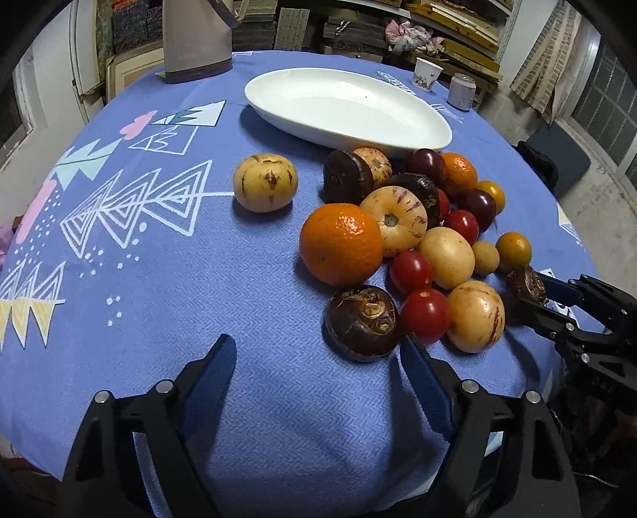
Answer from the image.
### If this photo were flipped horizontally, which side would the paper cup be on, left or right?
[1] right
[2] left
[2] left

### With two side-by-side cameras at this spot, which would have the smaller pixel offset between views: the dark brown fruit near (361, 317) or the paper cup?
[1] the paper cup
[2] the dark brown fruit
[1] the paper cup

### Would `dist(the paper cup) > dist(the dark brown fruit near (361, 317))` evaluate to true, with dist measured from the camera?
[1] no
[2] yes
[2] yes

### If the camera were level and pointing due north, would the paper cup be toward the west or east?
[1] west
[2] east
[2] east

